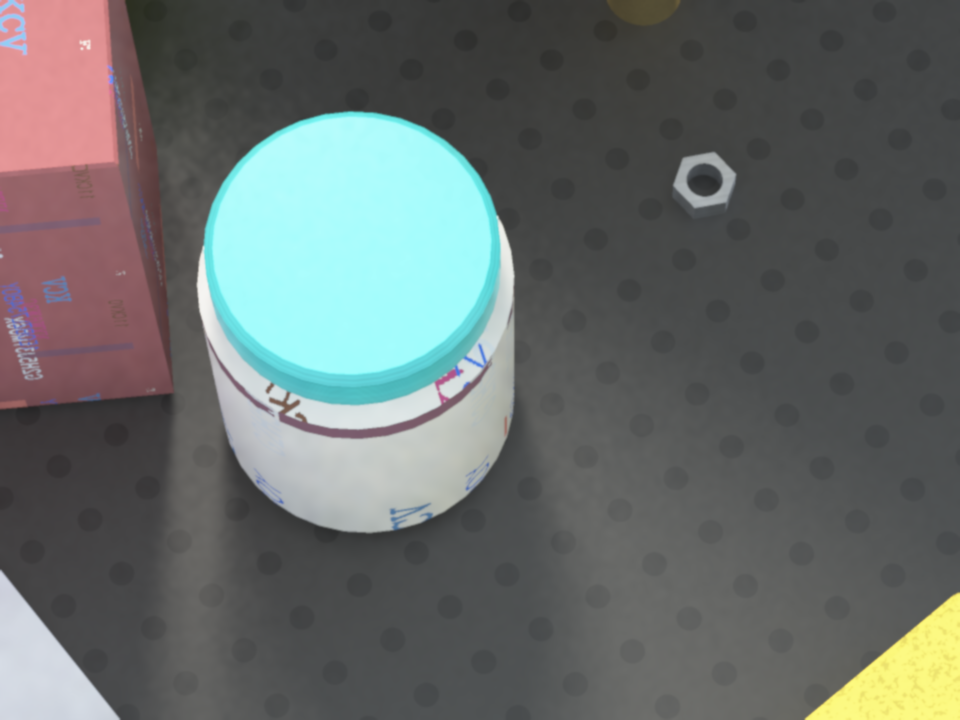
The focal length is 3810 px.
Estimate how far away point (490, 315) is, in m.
0.79
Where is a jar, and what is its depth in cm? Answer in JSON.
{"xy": [359, 321], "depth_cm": 77.5}
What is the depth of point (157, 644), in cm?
85.0
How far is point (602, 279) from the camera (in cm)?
88.0
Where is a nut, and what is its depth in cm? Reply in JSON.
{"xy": [708, 168], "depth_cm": 88.5}
